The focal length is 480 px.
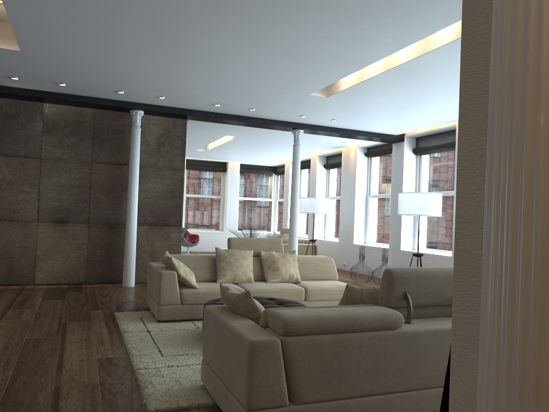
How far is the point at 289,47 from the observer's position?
4912 millimetres

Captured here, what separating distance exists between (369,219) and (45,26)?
27.4ft

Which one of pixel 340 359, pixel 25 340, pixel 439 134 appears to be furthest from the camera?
pixel 439 134

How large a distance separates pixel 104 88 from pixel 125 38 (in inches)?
88.1

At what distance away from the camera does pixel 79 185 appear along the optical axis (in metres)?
7.76

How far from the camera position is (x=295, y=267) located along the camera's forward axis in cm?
632

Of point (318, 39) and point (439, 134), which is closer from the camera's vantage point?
point (318, 39)

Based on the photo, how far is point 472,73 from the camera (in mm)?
1456

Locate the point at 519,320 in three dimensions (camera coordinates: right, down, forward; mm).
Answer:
(446, 208, 864)

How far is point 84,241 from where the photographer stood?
7790 millimetres

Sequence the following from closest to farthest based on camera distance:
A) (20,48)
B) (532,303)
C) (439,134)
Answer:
(532,303), (20,48), (439,134)

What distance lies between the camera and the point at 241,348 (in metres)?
2.61

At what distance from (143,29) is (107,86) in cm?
243

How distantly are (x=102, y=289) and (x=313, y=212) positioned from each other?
5.20 metres

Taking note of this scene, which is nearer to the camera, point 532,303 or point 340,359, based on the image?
point 532,303

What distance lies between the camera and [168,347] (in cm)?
432

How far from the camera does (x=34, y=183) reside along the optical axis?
751 centimetres

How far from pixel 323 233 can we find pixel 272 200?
3811mm

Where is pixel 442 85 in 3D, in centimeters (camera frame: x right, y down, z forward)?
(213, -153, 602)

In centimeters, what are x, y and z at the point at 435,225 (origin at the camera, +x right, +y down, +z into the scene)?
(312, 37, 925)

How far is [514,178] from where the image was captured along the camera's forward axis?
88 cm

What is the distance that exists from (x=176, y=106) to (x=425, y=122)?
4266 millimetres

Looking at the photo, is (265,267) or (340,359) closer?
(340,359)
